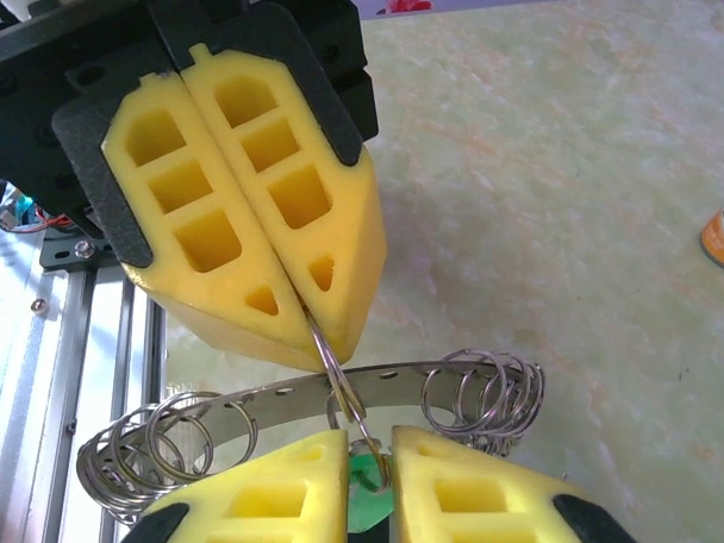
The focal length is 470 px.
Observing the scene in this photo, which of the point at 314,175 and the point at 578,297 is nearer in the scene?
the point at 314,175

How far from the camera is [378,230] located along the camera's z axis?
0.10m

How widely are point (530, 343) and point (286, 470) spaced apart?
275 millimetres

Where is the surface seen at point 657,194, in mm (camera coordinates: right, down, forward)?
(256, -67, 398)

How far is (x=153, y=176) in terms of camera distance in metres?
0.09

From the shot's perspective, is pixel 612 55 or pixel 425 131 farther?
pixel 612 55

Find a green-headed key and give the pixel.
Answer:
(366, 506)

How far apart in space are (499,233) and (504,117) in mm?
154

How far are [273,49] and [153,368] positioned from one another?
0.877 ft

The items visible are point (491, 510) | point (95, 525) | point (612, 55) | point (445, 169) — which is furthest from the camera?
point (612, 55)

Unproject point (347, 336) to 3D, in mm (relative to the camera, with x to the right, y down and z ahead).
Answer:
(-3, 12, 88)

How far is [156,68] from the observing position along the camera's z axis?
95 millimetres

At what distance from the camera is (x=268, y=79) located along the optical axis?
9.2 centimetres

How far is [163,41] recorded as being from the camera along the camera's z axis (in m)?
0.10

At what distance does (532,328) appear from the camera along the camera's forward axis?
32.3 centimetres

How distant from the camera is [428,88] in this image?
19.15 inches

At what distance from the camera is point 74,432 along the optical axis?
28.3 cm

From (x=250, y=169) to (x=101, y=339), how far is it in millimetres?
286
